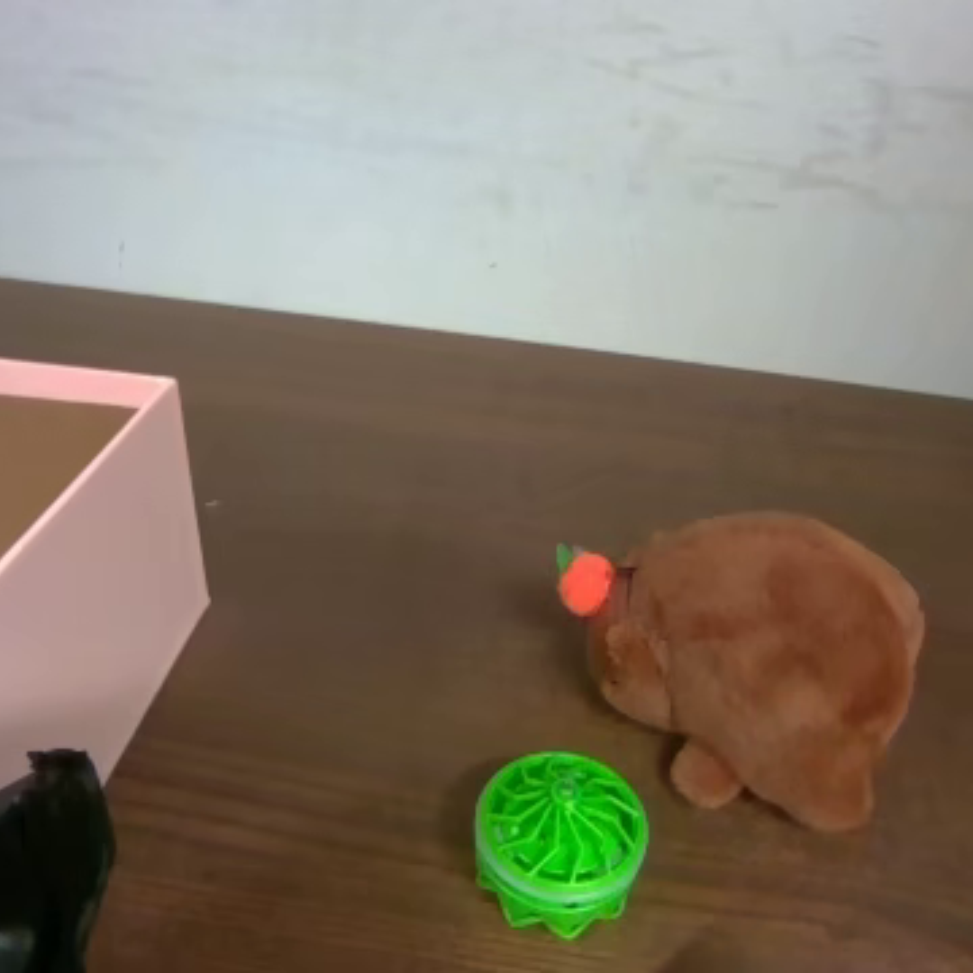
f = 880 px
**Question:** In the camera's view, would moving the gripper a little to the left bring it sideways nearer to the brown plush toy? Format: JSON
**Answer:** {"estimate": "no"}

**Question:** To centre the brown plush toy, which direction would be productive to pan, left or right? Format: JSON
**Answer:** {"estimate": "right"}

